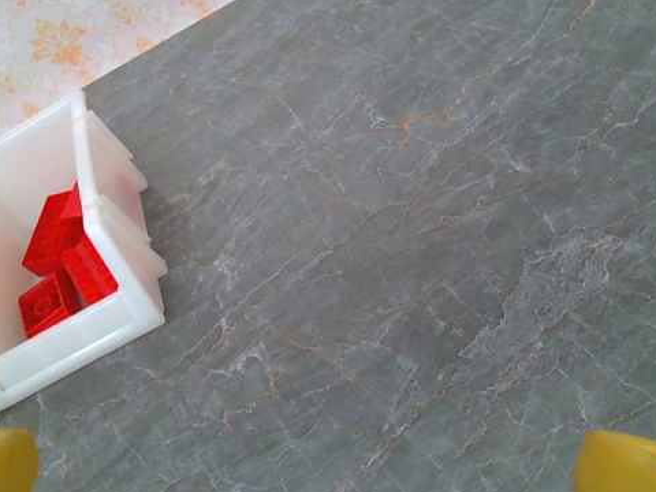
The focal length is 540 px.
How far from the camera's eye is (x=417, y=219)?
0.312 m

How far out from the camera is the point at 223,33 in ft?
1.621

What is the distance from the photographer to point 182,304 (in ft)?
1.107

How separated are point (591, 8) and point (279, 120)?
221 mm

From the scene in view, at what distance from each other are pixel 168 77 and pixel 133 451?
33.5cm

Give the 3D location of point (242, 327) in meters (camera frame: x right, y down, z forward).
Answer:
(-0.050, 0.048, 0.312)

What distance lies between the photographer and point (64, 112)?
1.205 feet

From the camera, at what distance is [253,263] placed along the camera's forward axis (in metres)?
0.336

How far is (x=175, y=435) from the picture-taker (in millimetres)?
289

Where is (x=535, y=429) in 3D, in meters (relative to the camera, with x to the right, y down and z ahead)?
(0.090, 0.080, 0.233)

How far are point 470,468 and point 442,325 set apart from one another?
0.069 meters

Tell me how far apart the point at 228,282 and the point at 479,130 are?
181 mm

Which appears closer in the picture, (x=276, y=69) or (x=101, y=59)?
(x=276, y=69)

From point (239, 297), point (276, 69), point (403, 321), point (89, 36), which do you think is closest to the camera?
point (403, 321)

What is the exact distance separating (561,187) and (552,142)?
3.2 cm

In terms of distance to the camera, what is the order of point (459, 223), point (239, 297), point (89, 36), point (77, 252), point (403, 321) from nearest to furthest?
point (403, 321)
point (459, 223)
point (239, 297)
point (77, 252)
point (89, 36)

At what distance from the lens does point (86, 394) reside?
0.325 m

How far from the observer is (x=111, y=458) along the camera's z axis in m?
0.295

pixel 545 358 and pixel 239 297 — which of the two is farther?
pixel 239 297

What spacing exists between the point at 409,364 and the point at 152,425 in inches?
5.90

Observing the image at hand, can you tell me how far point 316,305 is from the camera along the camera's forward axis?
0.304 m

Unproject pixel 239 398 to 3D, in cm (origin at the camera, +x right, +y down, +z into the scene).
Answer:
(-4.8, 8.3, 28.9)

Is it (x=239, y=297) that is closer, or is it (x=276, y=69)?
(x=239, y=297)
